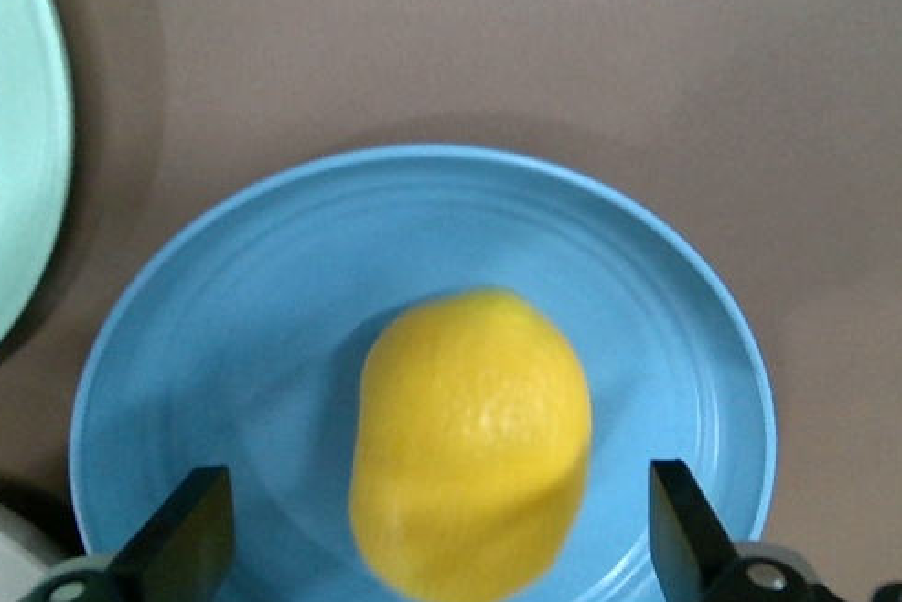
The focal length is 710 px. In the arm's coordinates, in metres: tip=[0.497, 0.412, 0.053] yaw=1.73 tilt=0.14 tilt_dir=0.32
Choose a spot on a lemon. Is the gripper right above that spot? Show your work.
Lemon: at (474, 403)
Where the gripper would land: (443, 449)
Offset right in the picture ~ 0.008 m
Offset up in the picture ~ 0.010 m
Picture right, in the arm's axes = (cos(yaw), sin(yaw)) = (cos(1.73), sin(1.73)) = (-0.159, 0.987)
Picture up, in the arm's axes = (-sin(yaw), cos(yaw)) = (-0.987, -0.159)
Move = offset right * picture right + offset up * picture up = 0.008 * (-0.159, 0.987) + 0.010 * (-0.987, -0.159) = (-0.011, 0.006) m
Target = tip + move = (0.497, 0.412) + (-0.011, 0.006) = (0.486, 0.418) m
Length of the move = sqrt((-0.011)**2 + 0.006**2) = 0.013 m
Lined up (within 0.02 m)? 0.013 < 0.02, so yes
